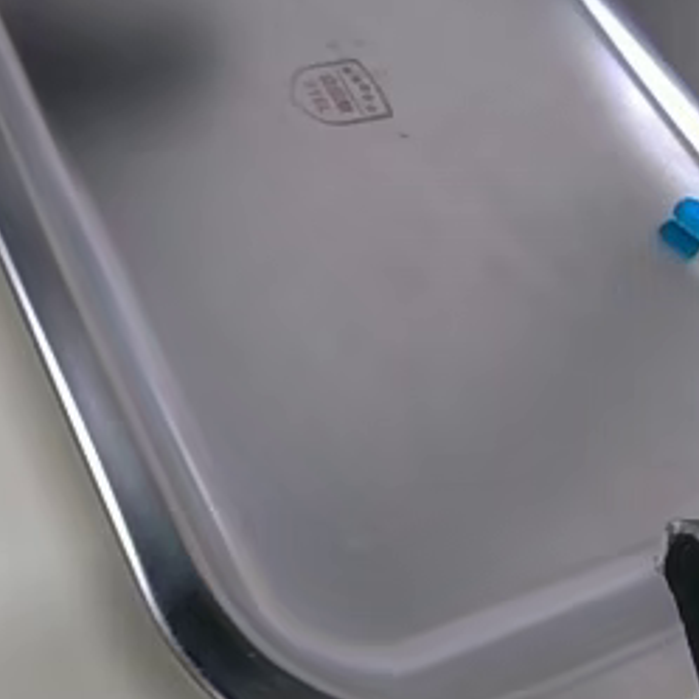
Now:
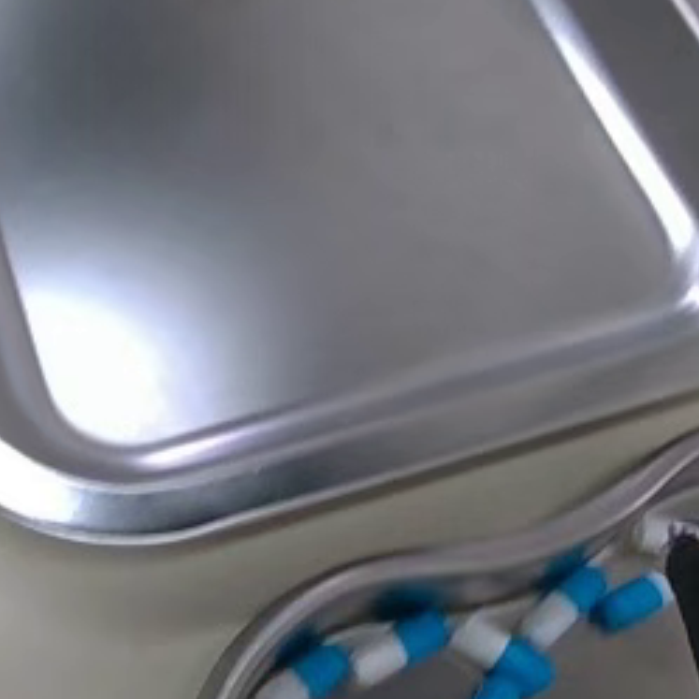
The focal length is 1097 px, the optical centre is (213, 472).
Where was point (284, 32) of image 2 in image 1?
[450, 160]
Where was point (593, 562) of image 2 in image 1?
out of view
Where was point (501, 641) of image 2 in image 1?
out of view
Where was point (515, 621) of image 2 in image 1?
out of view
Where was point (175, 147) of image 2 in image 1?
[361, 286]
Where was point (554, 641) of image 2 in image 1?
out of view
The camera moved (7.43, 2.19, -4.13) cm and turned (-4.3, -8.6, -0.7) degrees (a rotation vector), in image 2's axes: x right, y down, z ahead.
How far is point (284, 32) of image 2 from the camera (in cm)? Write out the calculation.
Match in image 1: (450, 160)
Lens distortion: small
With the camera's turn undone = (450, 160) rotated by (4.3, 8.6, 0.7) degrees = (643, 56)
Parallax in x = 643 − 284 = 359 px
Pixels from centre = 643 − 213 = 430 px
Depth = (focal length × move right − pixels from centre × move ahead) ÷ parallax = (1097 × 7.43 − 430 × (-4.13)) ÷ 359 = (8150.71 − (-1775.9)) ÷ 359 = 9926.61 ÷ 359 = 27.7 cm
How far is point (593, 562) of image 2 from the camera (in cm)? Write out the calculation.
Match in image 1: out of view, so can't triangulate
Depth ≈ 21.5 cm
